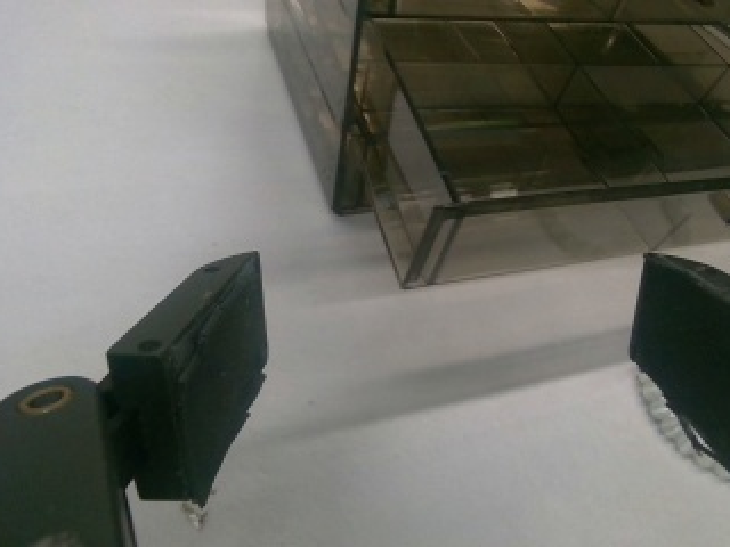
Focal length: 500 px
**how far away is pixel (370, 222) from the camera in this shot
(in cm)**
The distance from the camera to pixel (370, 222) is 17.9 cm.

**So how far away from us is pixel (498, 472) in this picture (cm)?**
The camera sees pixel (498, 472) at a depth of 12.9 cm.

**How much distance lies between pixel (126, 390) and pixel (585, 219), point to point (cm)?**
Pixel (126, 390) and pixel (585, 219) sit about 9.9 cm from each other.

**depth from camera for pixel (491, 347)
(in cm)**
From the lens, pixel (491, 347) is about 15.3 cm away.

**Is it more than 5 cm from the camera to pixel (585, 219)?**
yep

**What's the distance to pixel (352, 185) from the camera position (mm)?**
The range from the camera to pixel (352, 185) is 167 mm.

